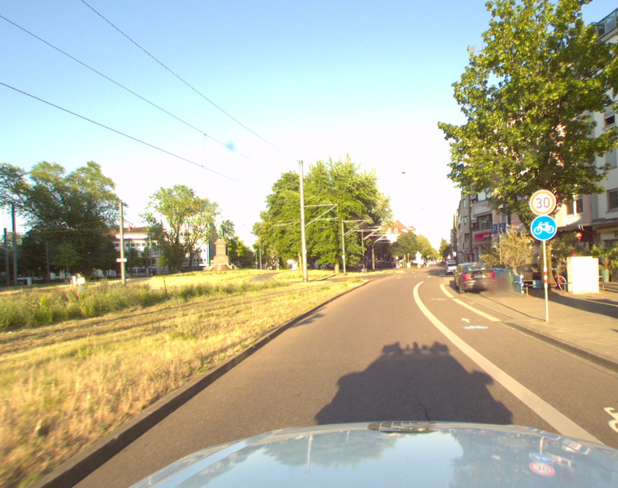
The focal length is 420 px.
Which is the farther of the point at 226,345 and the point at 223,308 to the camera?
the point at 223,308

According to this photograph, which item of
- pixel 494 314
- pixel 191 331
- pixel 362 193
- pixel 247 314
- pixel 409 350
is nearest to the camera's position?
pixel 409 350

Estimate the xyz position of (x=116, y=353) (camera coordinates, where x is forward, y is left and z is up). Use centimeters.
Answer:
(741, 297, -175)

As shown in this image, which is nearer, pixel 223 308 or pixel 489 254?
pixel 223 308

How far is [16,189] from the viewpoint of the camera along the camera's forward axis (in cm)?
7520

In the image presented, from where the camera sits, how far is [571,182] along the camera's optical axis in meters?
17.5

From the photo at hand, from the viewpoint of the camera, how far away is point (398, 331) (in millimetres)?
9153

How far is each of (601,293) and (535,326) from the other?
10.0 metres

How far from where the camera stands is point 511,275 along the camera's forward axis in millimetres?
18958

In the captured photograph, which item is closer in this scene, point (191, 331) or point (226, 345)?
point (226, 345)

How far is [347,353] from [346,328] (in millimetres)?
2643

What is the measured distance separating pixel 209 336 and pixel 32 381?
3.16m

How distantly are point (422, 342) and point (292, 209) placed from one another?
5095 centimetres

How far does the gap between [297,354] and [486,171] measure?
568 inches

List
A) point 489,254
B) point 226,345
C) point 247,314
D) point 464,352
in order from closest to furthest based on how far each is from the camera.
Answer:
1. point 464,352
2. point 226,345
3. point 247,314
4. point 489,254

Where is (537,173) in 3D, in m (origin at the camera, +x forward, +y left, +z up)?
(18.45, -11.05, 3.44)

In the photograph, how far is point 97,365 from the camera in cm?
658

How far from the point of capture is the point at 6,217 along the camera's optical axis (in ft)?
249

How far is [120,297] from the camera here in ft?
60.5

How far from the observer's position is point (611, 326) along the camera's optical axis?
7.68 meters

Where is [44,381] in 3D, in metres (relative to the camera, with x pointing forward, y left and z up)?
(5.69, 3.05, -1.64)

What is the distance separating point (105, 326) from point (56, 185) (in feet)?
235

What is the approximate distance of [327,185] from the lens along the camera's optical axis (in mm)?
53663
